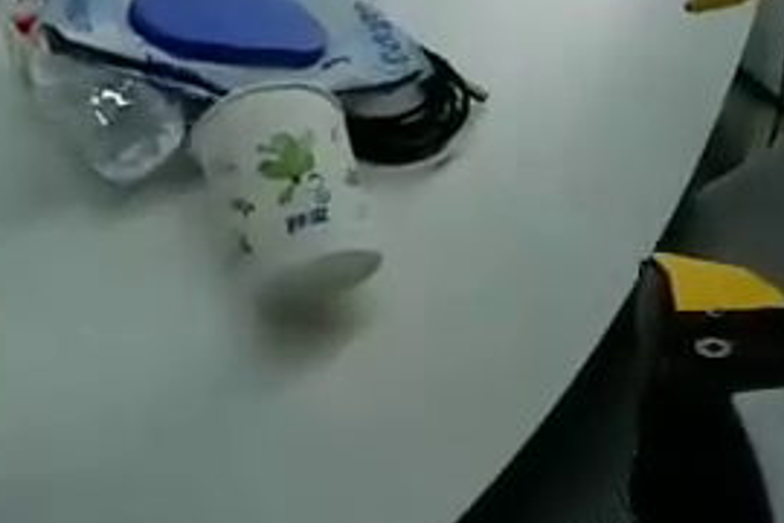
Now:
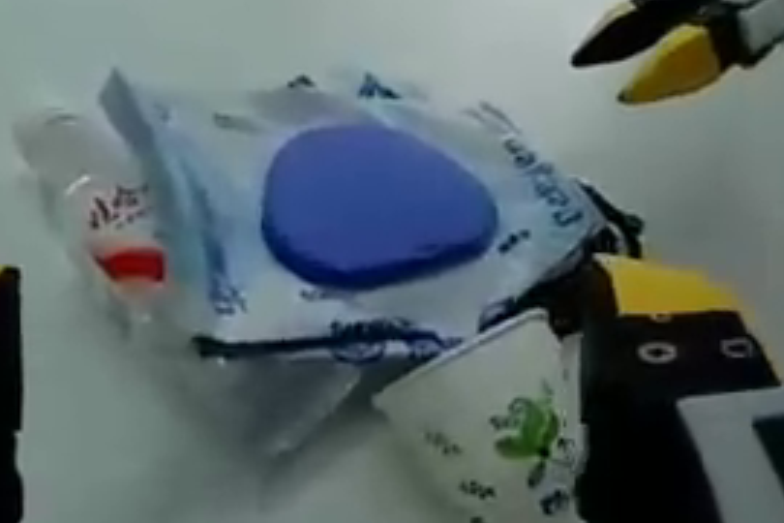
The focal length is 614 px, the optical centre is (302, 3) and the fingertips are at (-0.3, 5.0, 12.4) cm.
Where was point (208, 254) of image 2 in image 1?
out of view
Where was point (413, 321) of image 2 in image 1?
[220, 80]
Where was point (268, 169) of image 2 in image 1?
out of view
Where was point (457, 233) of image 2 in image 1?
[283, 43]
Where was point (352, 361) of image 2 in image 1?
[161, 86]
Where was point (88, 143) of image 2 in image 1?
out of view
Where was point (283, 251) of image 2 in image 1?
[136, 20]
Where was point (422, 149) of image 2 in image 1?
out of view
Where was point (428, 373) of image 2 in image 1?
[219, 110]
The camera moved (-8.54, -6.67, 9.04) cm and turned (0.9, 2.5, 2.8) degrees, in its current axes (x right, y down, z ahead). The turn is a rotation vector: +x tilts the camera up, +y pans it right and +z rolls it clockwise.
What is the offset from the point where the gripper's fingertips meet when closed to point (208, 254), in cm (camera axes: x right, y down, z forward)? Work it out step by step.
Match in image 1: out of view, so can't triangulate
Estimated depth ≈ 16.8 cm
Right of the camera ≈ -2.7 cm
Down from the camera ≈ 7.3 cm
From the fingertips = (right, down, depth) − fingertips = (-2.7, 7.3, 16.8) − (-0.3, 5.0, 12.4) = (-2.4, 2.3, 4.4) cm
Is that point where the fingertips would close? no
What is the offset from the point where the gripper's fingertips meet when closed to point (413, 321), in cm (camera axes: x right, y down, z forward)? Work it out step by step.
Match in image 1: (220, 80)
Lens distortion: too large to triangulate
Estimated depth ≈ 19.3 cm
Right of the camera ≈ 3.9 cm
Down from the camera ≈ 11.2 cm
From the fingertips = (right, down, depth) − fingertips = (3.9, 11.2, 19.3) − (-0.3, 5.0, 12.4) = (4.2, 6.2, 6.9) cm
Is that point where the fingertips would close? no
